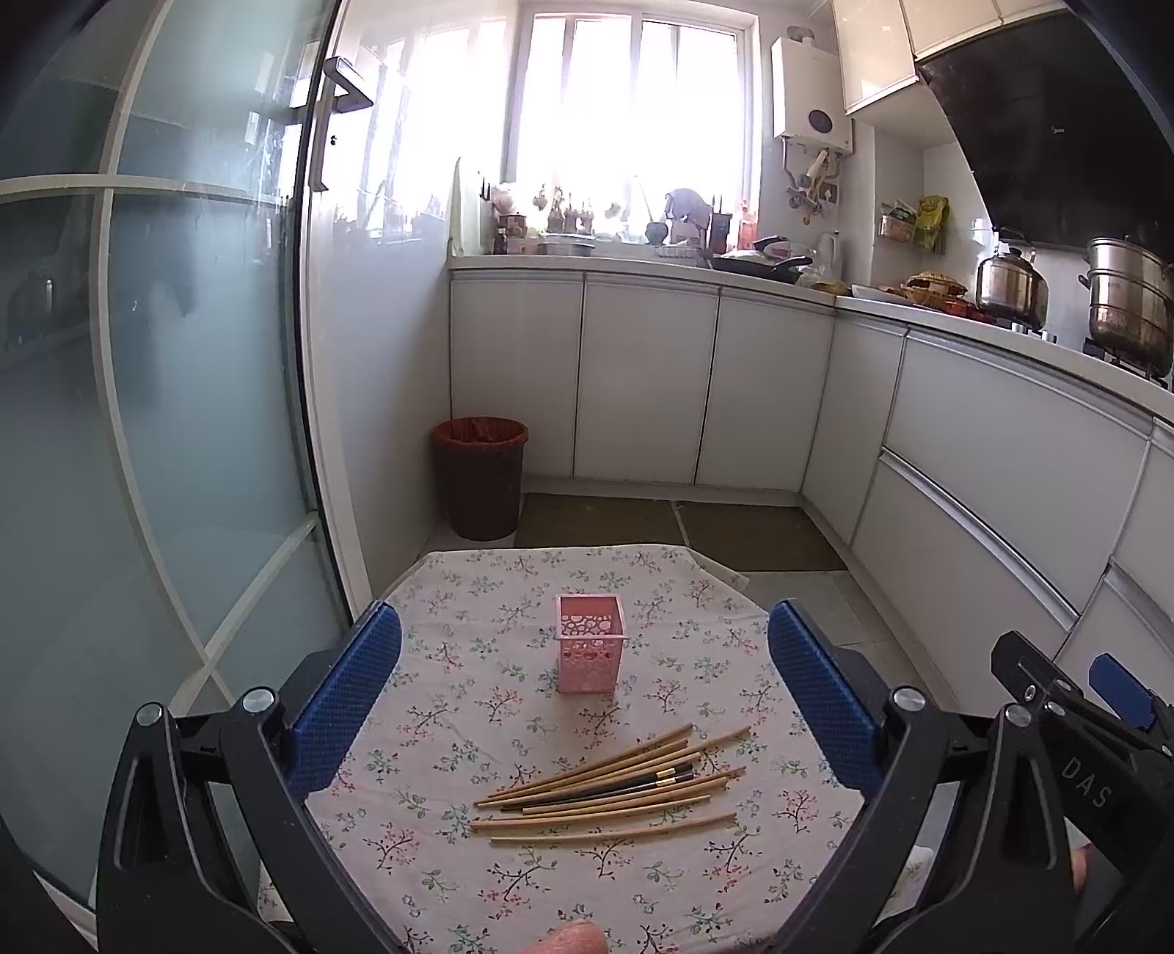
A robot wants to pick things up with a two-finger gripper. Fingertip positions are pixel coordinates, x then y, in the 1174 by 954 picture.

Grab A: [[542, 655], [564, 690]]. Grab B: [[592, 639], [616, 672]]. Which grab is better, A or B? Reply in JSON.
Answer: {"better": "B", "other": "slips"}

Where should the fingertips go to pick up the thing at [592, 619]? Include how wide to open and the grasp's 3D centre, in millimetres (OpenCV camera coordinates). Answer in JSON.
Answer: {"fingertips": [[550, 647], [627, 644]], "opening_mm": 90, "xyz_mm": [2, 188, 489]}

